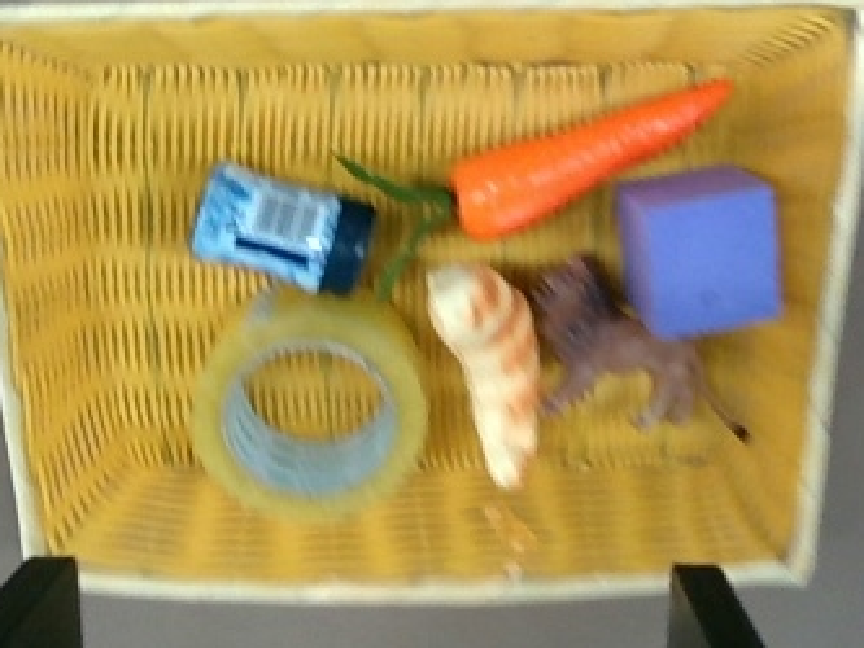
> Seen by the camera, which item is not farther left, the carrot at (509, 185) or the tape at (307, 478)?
the carrot
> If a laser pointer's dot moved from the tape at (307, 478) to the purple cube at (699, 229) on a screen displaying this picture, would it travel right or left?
right
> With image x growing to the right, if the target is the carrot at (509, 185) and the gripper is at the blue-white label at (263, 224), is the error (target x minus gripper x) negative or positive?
positive
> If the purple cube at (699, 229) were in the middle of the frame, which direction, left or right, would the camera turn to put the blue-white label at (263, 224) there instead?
left
